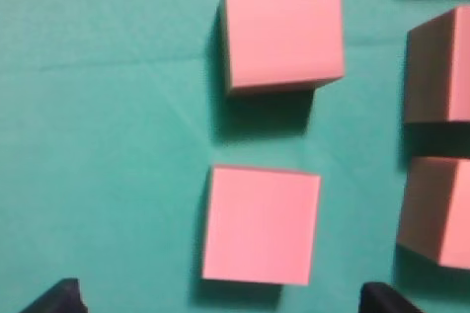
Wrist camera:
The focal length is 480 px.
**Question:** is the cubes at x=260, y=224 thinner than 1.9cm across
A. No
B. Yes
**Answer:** A

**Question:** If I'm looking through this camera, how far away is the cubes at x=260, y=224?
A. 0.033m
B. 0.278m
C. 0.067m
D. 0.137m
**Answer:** D

